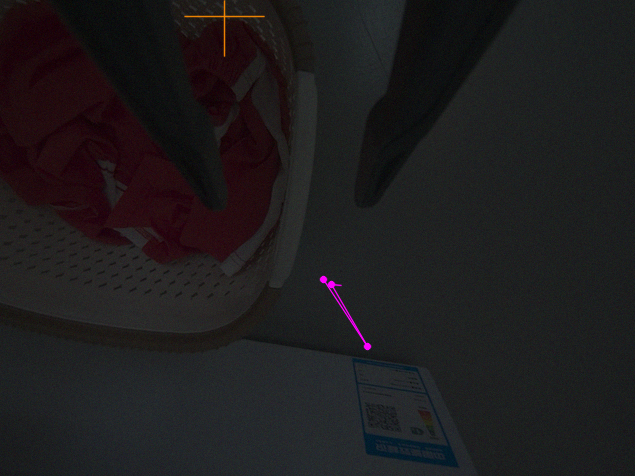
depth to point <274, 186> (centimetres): 22.9
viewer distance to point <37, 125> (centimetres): 19.6
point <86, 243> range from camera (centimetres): 24.9
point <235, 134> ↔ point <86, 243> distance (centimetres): 15.7
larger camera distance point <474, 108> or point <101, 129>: point <474, 108>
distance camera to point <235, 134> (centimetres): 24.3
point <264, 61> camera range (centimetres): 22.1
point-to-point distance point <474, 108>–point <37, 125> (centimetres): 32.9
